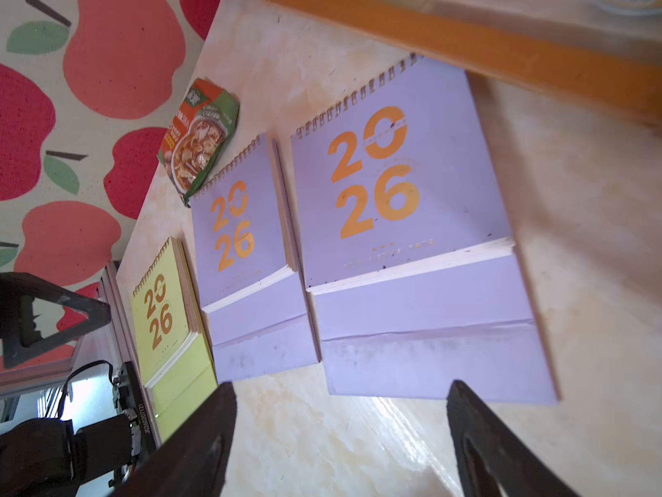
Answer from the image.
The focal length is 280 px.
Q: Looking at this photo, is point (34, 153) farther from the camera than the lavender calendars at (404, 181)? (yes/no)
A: Yes.
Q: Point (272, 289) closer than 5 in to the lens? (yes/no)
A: No.
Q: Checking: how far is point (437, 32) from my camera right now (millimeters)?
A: Point (437, 32) sits about 170 mm away.
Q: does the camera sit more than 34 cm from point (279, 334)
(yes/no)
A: No.
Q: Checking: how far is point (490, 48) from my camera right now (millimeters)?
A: Around 152 mm.
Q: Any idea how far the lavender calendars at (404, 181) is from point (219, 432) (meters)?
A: 0.172 m or so.
